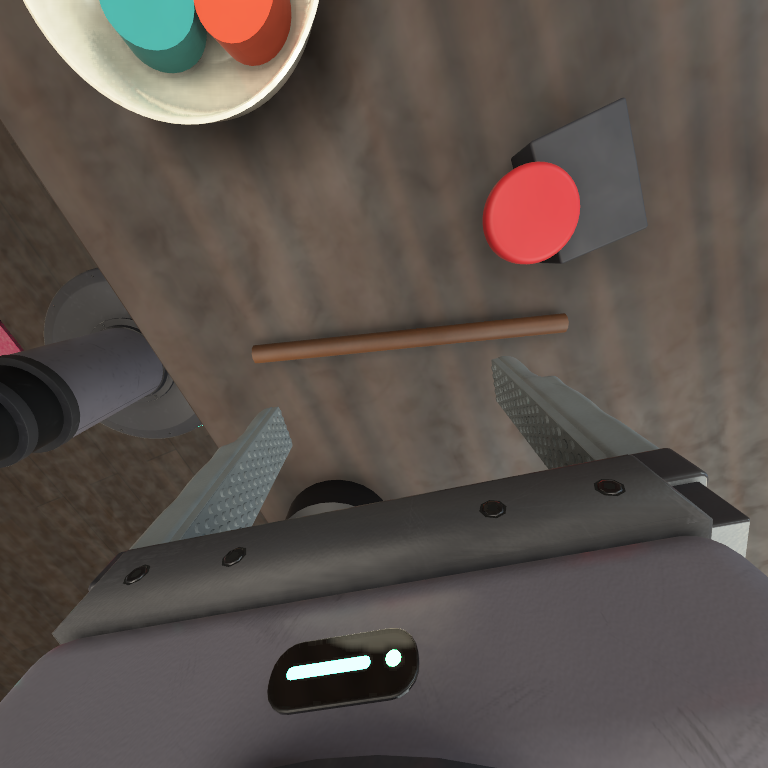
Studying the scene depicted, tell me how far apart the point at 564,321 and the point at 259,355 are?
251mm

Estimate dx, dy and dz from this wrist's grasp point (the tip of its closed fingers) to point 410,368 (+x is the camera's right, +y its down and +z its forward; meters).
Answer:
(0.022, -0.024, 0.131)

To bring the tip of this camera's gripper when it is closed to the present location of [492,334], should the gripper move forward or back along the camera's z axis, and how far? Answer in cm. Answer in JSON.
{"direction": "forward", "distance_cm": 10.4}

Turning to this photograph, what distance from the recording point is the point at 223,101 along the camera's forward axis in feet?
0.777

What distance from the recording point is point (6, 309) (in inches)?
41.05

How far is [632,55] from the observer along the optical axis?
240mm

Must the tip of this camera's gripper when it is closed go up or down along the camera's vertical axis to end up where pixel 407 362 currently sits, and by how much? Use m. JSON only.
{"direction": "up", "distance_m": 0.029}

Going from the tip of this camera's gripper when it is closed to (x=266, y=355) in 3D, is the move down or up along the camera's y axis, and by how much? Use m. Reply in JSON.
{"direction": "up", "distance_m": 0.034}

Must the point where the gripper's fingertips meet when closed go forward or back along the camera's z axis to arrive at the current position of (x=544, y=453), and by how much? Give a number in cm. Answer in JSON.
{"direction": "back", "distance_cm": 6.2}

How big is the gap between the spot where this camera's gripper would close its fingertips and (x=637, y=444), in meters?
0.115

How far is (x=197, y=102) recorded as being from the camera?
237mm

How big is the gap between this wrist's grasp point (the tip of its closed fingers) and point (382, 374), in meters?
0.134

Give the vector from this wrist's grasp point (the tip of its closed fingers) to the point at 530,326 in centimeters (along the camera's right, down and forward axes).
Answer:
(11.6, -5.7, 10.1)

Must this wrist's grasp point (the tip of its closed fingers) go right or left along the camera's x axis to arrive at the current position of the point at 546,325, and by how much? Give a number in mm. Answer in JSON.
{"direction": "right", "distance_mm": 129}

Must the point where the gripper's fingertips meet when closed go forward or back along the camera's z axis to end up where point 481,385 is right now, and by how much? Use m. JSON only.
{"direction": "forward", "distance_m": 0.135}

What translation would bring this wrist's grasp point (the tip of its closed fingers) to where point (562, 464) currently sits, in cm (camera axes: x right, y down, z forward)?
(5.4, 1.5, -7.5)

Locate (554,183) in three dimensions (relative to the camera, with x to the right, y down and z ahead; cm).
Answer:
(9.8, -11.5, 20.5)

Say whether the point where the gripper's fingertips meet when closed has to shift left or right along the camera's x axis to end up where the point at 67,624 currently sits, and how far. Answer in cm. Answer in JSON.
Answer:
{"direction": "left", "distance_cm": 5.8}
